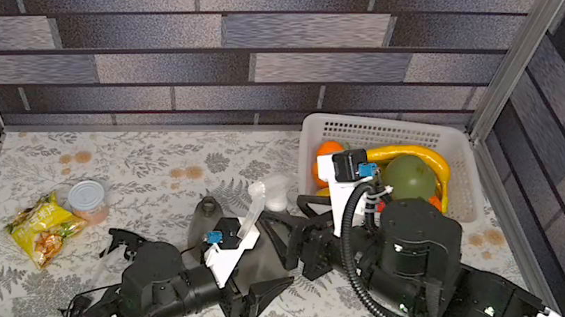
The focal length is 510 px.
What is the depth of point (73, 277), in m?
0.986
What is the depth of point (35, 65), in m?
1.134
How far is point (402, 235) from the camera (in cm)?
46.0
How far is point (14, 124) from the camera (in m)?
1.272
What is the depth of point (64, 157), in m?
1.184
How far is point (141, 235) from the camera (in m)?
1.041
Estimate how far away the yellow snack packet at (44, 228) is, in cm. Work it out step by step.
Physical span ≈ 11.0 cm
Endpoints: (23, 247), (66, 208)
Span in the image = √((66 - 23)² + (247 - 208)²) = 58 px
Depth = focal length × physical span / span in the image = 510 × 11.0 / 58 = 96.7 cm
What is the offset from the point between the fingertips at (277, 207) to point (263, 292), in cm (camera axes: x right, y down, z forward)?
-1.9, 10.9, -0.2
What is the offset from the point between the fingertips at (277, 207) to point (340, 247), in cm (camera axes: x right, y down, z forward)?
5.6, 3.8, -9.2
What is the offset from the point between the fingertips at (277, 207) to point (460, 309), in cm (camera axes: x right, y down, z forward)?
14.8, 8.4, -17.4
